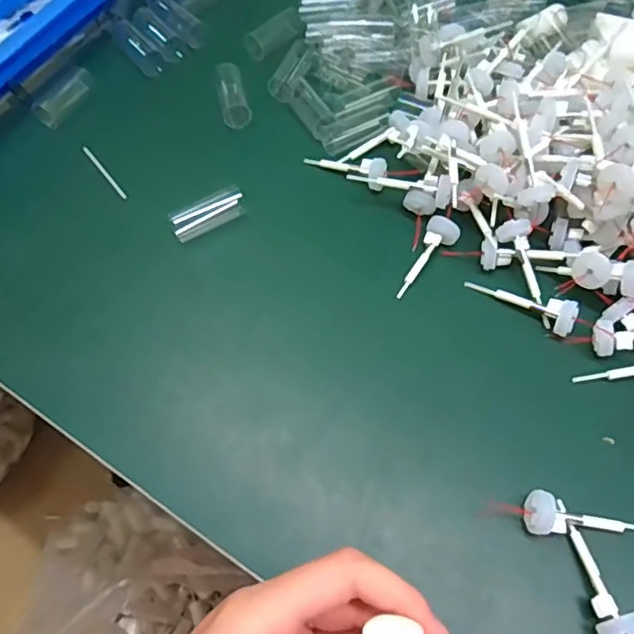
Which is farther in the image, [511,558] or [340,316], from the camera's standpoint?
[340,316]

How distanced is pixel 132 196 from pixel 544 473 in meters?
0.32

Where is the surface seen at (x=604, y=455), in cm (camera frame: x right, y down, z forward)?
(15.5, 7.5, 30.7)

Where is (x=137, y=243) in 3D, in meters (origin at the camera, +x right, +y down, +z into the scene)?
(-0.120, -0.049, 0.392)

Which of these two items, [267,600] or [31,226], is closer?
[267,600]

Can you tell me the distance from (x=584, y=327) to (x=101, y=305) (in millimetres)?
296

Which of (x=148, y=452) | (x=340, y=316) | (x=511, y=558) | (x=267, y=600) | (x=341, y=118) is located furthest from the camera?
(x=341, y=118)

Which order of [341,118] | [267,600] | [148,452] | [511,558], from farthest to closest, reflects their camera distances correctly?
[341,118] → [148,452] → [511,558] → [267,600]

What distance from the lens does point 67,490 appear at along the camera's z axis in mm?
1053

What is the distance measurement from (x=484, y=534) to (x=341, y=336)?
0.14m

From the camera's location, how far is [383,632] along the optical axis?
0.19 m

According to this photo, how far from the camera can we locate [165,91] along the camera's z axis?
1.521 ft

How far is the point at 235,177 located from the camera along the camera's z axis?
419mm

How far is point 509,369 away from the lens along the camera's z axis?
0.33 meters

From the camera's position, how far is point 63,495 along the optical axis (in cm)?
105.1

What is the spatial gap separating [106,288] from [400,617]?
273 millimetres

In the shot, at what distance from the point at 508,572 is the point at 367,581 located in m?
0.12

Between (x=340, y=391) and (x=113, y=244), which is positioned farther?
(x=113, y=244)

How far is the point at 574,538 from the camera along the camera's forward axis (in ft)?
0.92

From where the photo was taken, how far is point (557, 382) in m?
0.33

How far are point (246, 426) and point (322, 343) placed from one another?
2.72 inches

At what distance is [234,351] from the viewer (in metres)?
0.36

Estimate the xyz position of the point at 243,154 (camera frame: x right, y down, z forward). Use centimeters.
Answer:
(-5.3, -11.8, 42.8)
